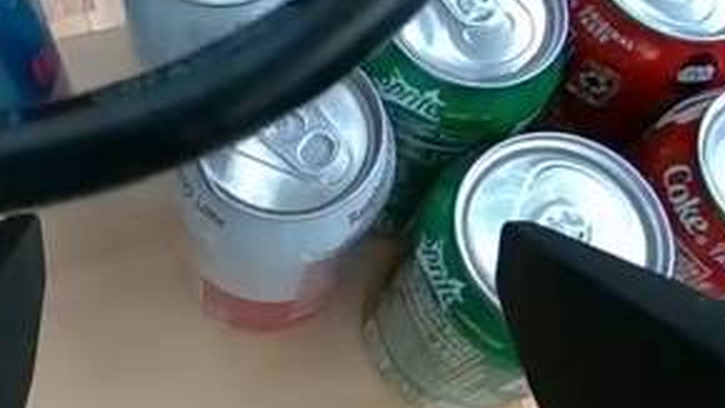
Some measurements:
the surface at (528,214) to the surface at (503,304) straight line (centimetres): 10
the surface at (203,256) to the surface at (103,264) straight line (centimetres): 9
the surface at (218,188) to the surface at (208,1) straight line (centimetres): 6
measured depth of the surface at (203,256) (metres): 0.25
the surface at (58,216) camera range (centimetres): 32
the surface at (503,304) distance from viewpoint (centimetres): 11
